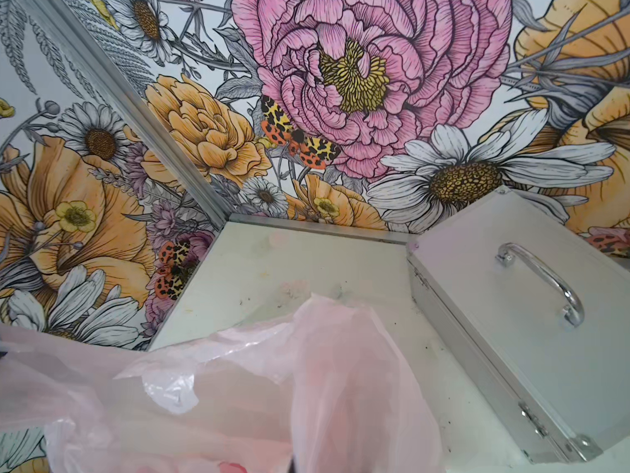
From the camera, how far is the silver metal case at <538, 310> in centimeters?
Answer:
27.6 centimetres
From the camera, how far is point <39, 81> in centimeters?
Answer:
50.0 centimetres
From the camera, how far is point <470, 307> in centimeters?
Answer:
30.2 centimetres
